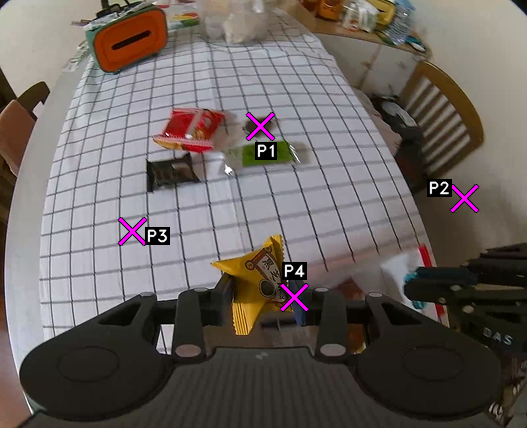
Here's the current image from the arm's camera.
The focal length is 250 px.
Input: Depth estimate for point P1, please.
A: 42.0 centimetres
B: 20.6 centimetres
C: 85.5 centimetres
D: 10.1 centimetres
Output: A
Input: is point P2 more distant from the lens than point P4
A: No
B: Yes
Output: B
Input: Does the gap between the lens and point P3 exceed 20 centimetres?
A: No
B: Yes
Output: B
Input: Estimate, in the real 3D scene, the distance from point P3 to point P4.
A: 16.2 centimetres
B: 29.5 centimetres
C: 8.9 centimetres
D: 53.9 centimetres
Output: B
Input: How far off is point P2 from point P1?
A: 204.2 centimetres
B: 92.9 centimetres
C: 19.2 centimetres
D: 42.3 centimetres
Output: B
